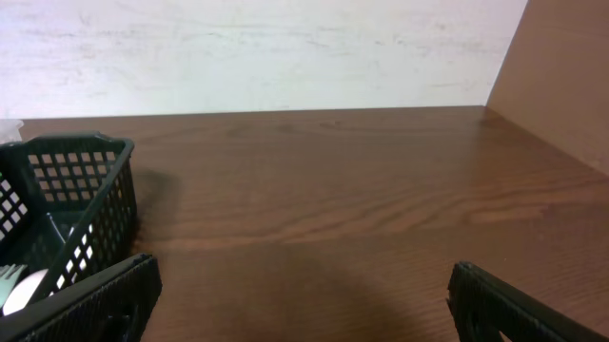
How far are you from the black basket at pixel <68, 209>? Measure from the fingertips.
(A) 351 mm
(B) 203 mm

A

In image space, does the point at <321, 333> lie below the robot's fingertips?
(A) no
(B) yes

B

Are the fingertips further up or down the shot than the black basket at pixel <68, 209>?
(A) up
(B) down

B

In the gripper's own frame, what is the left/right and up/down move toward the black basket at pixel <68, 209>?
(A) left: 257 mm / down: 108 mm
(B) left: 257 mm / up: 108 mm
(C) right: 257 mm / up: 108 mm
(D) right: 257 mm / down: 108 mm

A

